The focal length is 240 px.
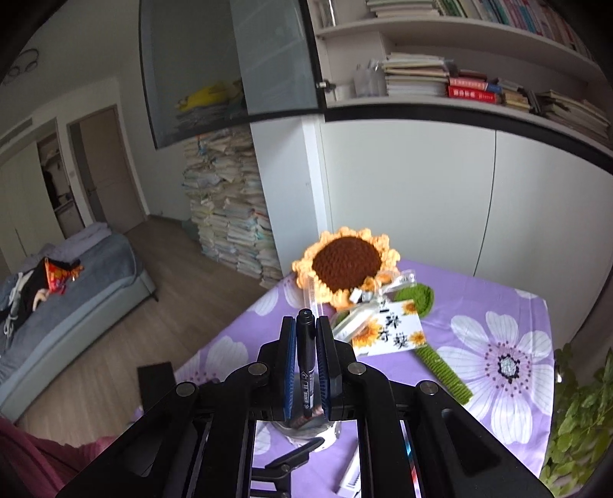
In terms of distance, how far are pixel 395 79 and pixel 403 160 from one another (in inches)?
9.78

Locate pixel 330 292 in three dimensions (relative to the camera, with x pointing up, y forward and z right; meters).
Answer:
(-0.053, 0.413, 0.046)

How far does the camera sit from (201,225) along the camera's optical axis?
1.54 meters

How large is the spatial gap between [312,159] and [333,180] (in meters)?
0.10

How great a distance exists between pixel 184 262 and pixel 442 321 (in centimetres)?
180.9

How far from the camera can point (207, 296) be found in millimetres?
1320

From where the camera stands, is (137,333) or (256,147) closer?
(256,147)

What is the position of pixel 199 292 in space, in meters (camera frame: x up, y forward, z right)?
(-0.189, 1.361, -0.654)

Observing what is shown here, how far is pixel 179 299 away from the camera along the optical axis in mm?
1326

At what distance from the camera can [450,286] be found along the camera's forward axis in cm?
40.9

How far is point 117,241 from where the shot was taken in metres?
1.16

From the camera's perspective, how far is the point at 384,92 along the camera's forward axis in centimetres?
52.6

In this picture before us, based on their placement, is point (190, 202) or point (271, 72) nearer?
point (271, 72)

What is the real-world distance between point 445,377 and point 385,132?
1.932 ft

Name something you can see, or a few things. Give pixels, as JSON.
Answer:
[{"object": "black marker", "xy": [307, 367]}]

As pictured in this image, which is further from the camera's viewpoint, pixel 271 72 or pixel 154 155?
pixel 154 155

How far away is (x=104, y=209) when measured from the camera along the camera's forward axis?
2530 millimetres

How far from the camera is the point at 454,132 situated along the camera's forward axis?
1.429ft
